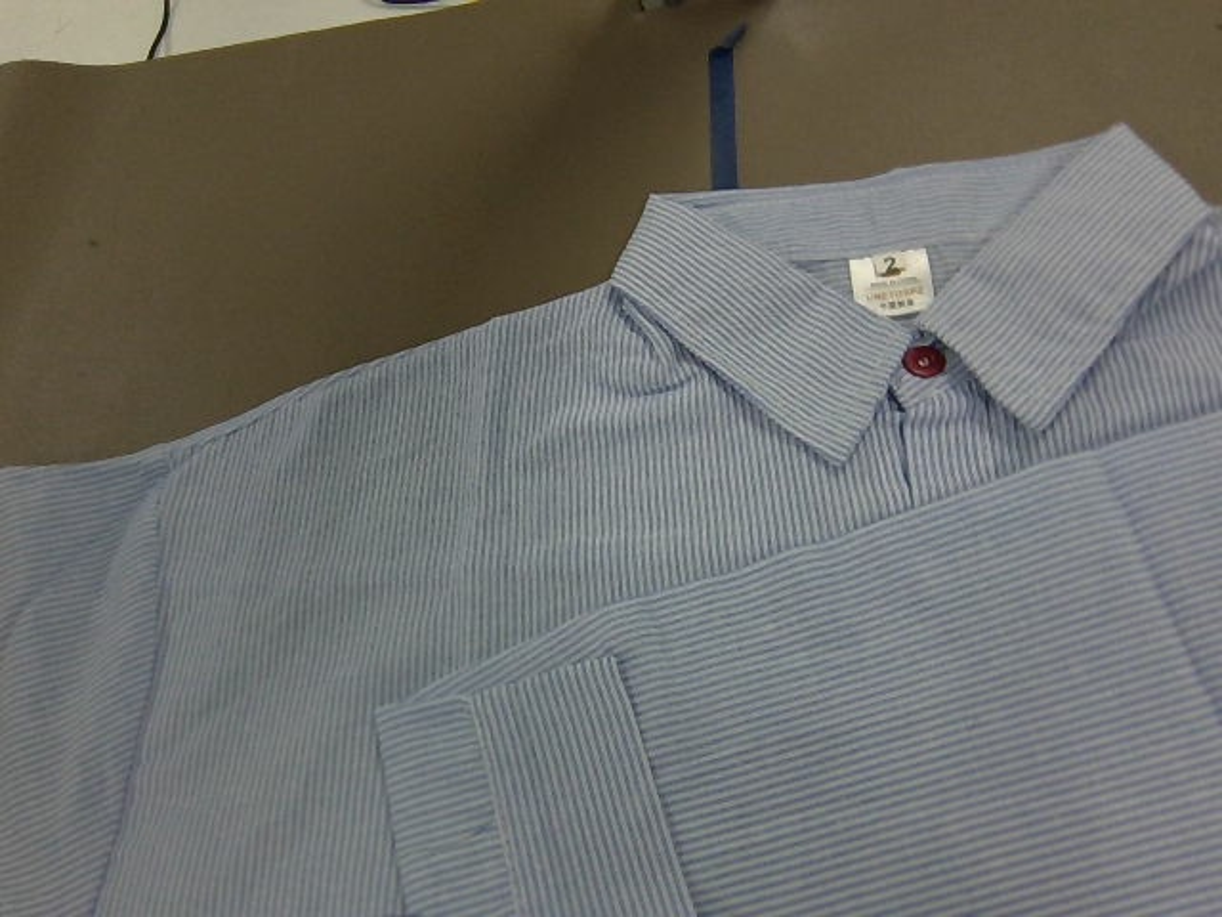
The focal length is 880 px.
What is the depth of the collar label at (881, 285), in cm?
28.6
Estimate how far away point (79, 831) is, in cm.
26.9
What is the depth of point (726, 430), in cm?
28.8
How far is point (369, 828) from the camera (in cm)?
25.4
